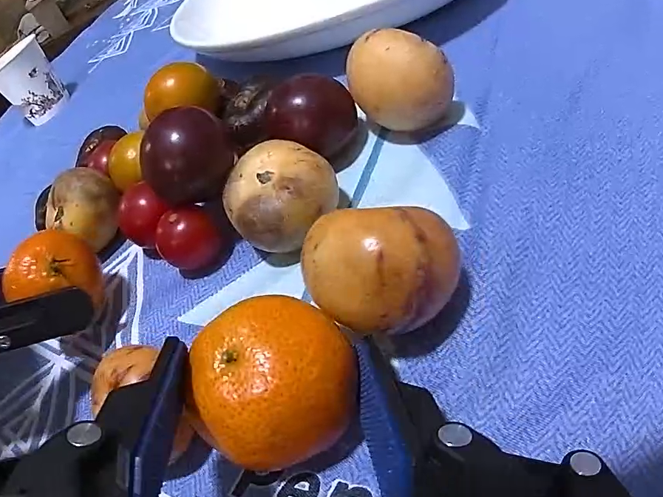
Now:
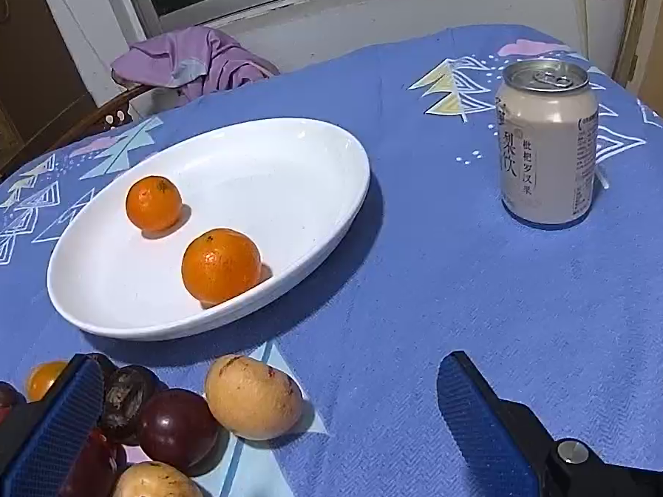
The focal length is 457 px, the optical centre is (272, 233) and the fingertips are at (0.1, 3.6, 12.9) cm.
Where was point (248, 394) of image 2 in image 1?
[398, 55]
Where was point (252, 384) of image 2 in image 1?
[402, 46]
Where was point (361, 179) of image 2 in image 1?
out of view
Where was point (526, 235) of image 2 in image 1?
out of view
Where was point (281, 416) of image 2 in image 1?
[434, 82]
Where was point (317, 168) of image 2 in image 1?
out of view
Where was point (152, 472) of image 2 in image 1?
[280, 146]
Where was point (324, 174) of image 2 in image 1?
out of view
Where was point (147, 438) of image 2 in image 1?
[276, 124]
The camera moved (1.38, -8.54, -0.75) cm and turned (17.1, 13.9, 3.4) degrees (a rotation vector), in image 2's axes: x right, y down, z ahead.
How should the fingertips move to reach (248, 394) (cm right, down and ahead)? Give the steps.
Same point in image 1: (398, 55)
Lens distortion: too large to triangulate
Depth ≈ 18.5 cm
Right of the camera ≈ -1.0 cm
Down from the camera ≈ 6.8 cm
Offset = (right, down, depth) − fingertips = (-1.0, 6.8, 18.5) − (0.1, 3.6, 12.9) = (-1.1, 3.2, 5.6) cm
Would the fingertips close on that exact spot? no
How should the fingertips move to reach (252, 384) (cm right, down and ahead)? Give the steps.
Same point in image 1: (402, 46)
Lens distortion: too large to triangulate
Depth ≈ 18.6 cm
Right of the camera ≈ -0.8 cm
Down from the camera ≈ 6.4 cm
Offset = (right, down, depth) − fingertips = (-0.8, 6.4, 18.6) − (0.1, 3.6, 12.9) = (-0.9, 2.8, 5.7) cm
Would the fingertips close on that exact spot? no
